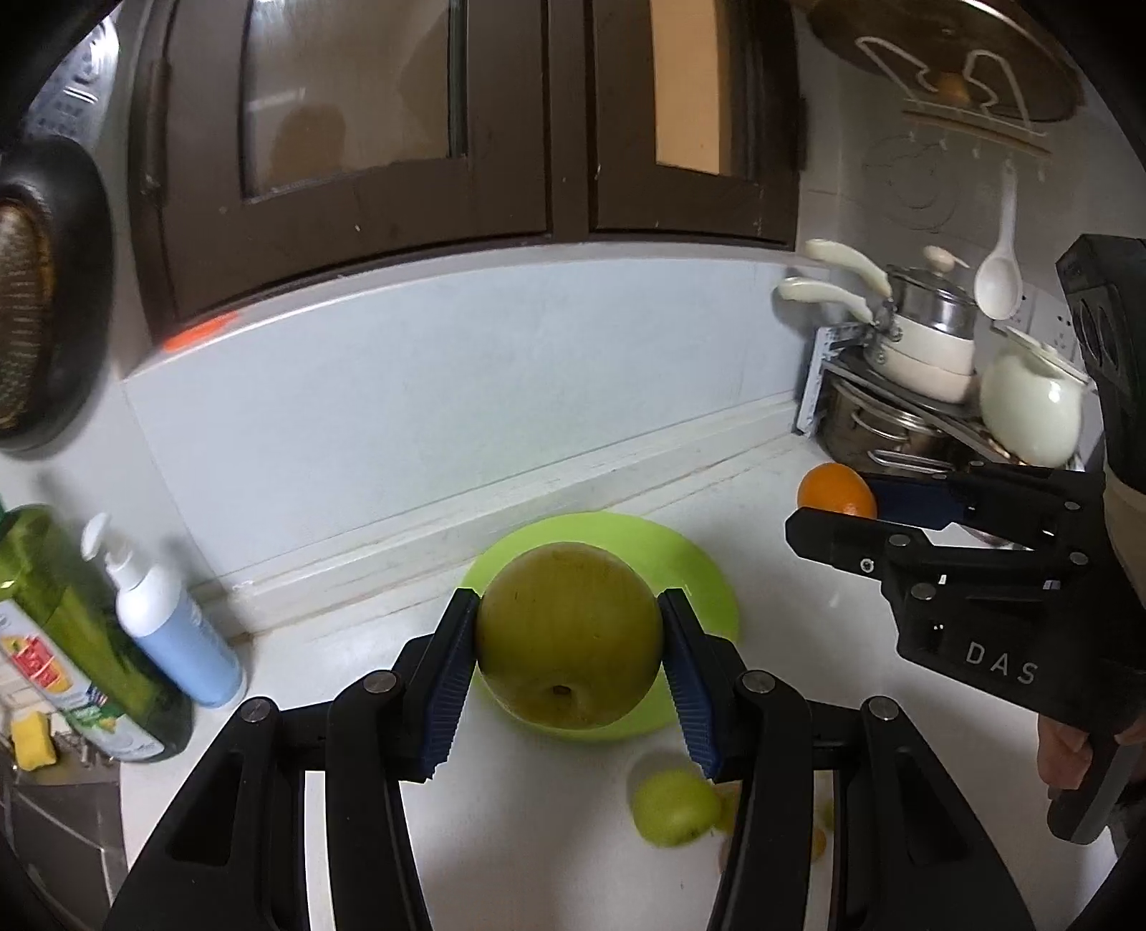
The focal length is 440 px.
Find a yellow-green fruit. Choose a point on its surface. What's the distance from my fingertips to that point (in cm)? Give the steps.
Where the fingertips would meet: at (567, 601), depth ~ 13.1 cm
Yellow-green fruit: at (566, 634), depth ~ 9.3 cm
Ahead = object depth - fingertip depth = 9.3 - 13.1 = -3.8 cm
Right of the fingertips ~ 0.0 cm
Down from the fingertips ~ -0.2 cm
Total distance = sqrt(ahead**2 + right**2 + down**2) = sqrt((-3.8)**2 + 0.0**2 + (-0.2)**2) = 3.8 cm
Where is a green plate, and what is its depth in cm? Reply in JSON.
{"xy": [658, 554], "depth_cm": 38.2}
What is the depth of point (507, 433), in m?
0.37
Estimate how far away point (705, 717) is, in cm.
7.5
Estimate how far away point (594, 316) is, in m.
0.36
